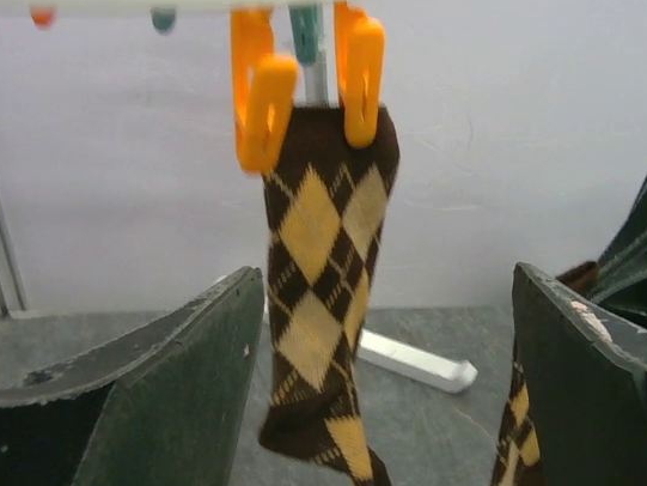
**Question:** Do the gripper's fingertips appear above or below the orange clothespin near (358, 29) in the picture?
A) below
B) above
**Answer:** A

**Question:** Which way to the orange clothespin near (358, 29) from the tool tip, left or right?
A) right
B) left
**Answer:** B

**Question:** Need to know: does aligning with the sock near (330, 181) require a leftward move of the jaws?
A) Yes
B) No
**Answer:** A

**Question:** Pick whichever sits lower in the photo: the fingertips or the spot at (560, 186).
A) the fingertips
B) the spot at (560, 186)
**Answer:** A

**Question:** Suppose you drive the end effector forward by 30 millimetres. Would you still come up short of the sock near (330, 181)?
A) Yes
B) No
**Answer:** A

